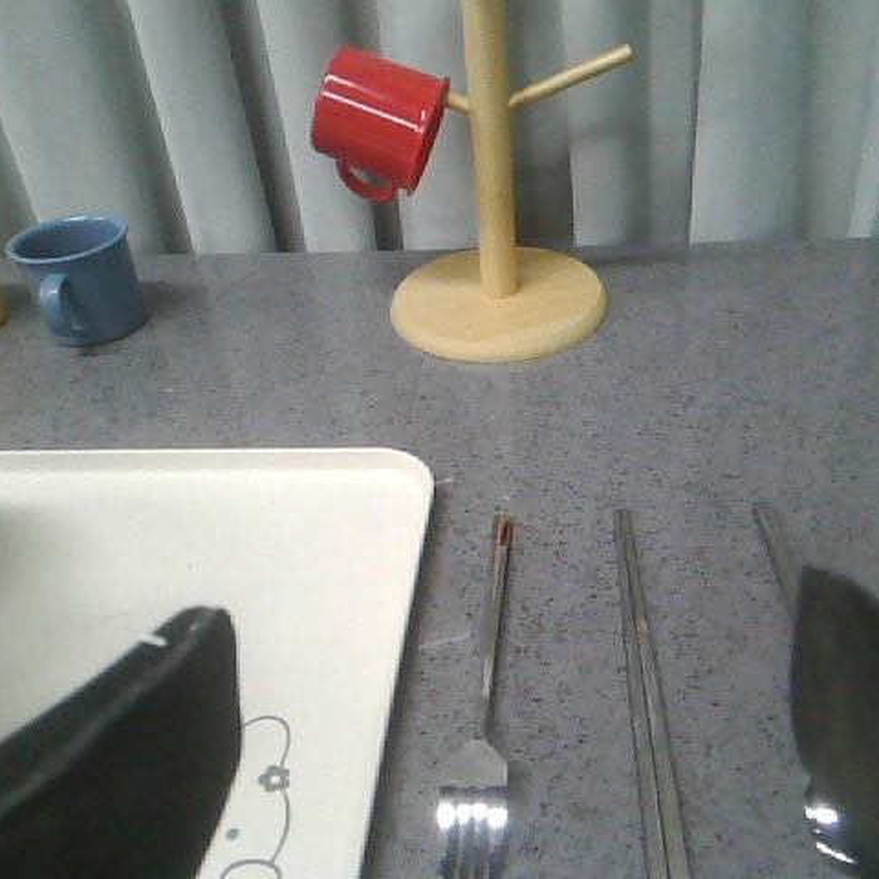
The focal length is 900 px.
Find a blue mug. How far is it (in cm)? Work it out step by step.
Position in the image: (85, 279)
Opposite edges: (61, 218), (93, 346)
Apparent size = sqrt((93 - 61)**2 + (346 - 218)**2) = 132 px
Actual size ~ 9.4 cm
Depth = focal length * actual size / apparent size = 900 * 9.4 / 132 = 64.1 cm
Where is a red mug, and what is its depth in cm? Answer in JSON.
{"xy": [378, 119], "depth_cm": 51.9}
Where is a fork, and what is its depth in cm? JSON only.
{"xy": [482, 733], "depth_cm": 34.9}
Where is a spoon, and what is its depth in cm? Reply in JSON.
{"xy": [775, 544], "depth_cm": 42.0}
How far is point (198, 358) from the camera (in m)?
0.592
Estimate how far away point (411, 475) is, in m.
0.471
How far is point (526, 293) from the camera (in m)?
0.616
